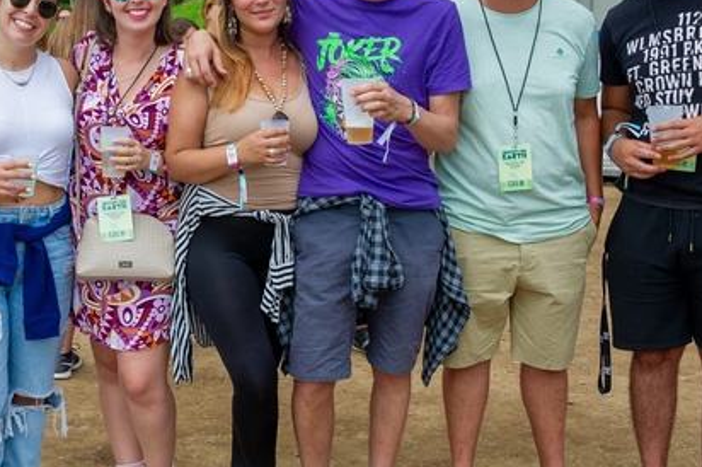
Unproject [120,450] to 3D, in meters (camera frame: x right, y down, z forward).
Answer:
(-0.79, 0.74, 3.64)

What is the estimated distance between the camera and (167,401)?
3.48 metres

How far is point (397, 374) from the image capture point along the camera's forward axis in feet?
11.1

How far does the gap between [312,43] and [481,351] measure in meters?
1.15

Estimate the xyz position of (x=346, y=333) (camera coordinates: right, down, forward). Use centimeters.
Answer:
(-1, 31, 331)

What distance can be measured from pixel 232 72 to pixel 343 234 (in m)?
0.60

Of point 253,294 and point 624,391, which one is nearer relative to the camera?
point 253,294

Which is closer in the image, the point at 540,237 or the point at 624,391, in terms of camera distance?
the point at 540,237

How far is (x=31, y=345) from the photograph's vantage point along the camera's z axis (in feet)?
11.0

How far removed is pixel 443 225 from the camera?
340cm

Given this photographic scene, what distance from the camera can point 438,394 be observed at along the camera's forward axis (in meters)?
5.01

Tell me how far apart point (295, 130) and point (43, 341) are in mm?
1060

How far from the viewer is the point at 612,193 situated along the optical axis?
1131 centimetres

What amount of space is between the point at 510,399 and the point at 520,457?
74 cm

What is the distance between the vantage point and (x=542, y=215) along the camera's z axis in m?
3.47

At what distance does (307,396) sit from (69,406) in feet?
6.41

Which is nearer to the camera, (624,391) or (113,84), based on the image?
(113,84)

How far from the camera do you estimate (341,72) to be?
3082mm

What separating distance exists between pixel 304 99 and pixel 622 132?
3.57 ft

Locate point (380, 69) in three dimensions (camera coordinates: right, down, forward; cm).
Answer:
(9, -50, 319)

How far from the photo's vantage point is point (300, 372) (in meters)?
3.29
